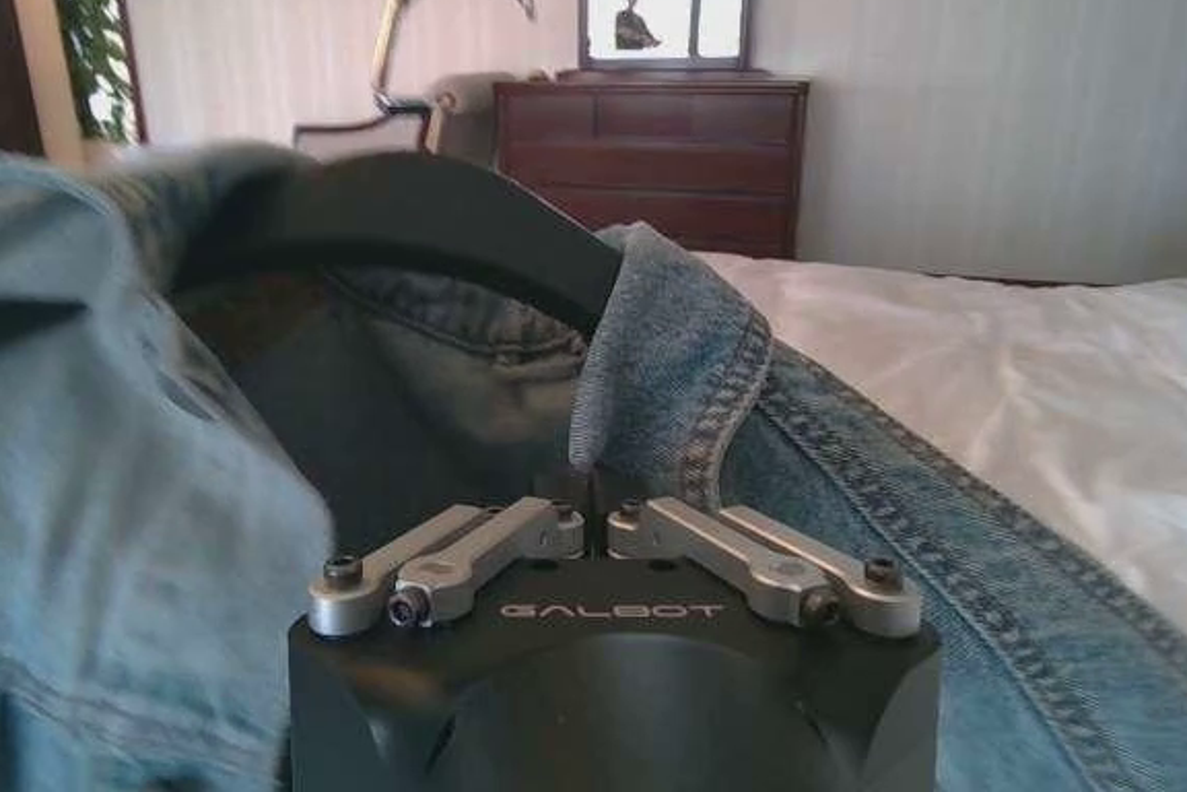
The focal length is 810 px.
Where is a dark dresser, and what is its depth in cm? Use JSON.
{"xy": [693, 153], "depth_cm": 297.3}
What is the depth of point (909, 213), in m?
3.26
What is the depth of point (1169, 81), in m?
2.87
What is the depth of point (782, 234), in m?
2.95
